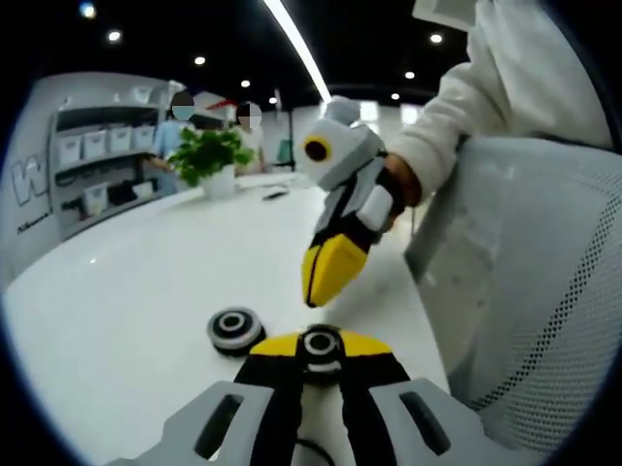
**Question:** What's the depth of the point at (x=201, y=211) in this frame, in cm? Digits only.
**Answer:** 57

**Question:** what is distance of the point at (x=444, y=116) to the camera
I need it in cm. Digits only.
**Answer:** 20

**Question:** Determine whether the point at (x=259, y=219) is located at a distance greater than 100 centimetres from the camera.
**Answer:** No.

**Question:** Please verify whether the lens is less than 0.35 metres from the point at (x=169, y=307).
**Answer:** Yes.

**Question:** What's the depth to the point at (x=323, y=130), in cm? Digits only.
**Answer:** 17

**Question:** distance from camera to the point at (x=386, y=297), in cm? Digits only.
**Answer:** 19

